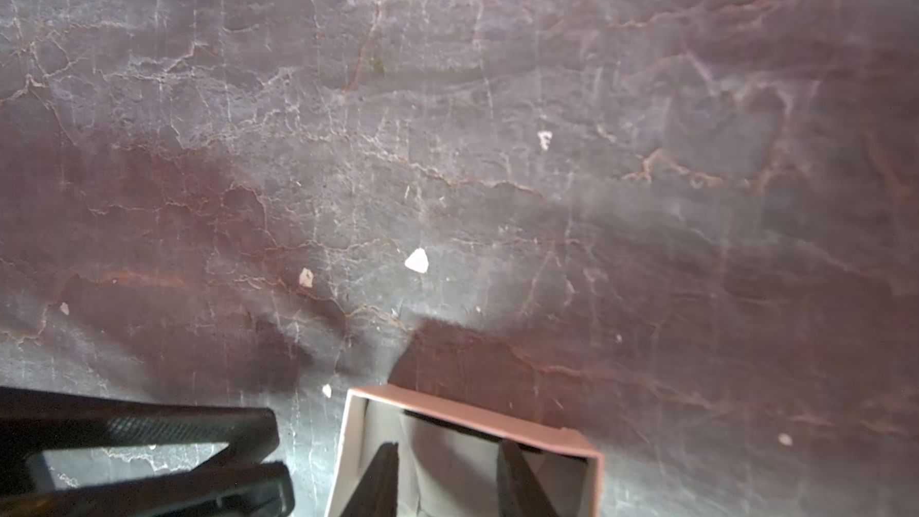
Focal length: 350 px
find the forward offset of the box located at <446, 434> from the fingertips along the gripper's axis 1.1 cm
